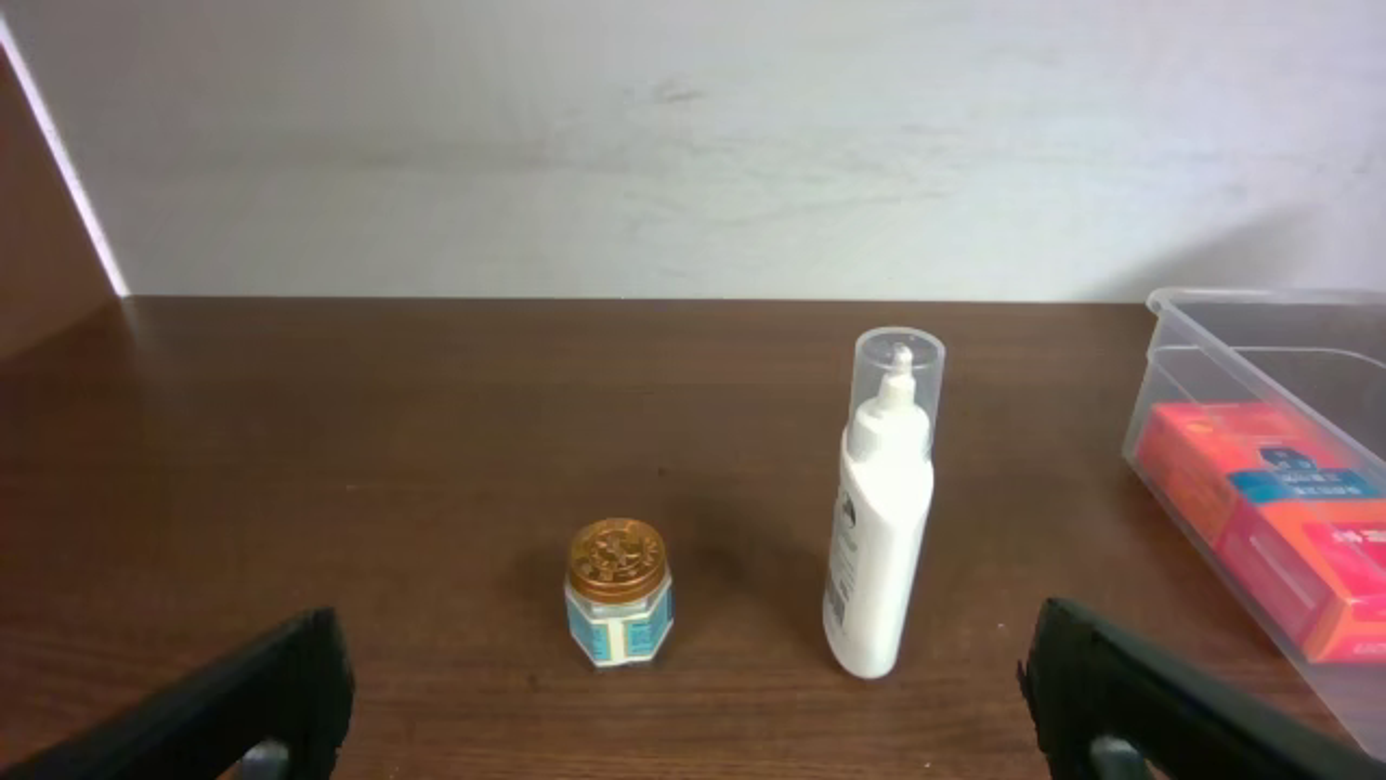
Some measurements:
Q: The gold lid is where the container at column 1259, row 421 has to end up. Which way does it move, left or right?
A: right
B: left
A: B: left
Q: Does the gold lid span less than 60 millimetres in width?
A: Yes
B: No
A: A: Yes
Q: Is the gold lid down or up from the container at column 1259, row 421 as it appears in the image?
A: up
B: down
A: B: down
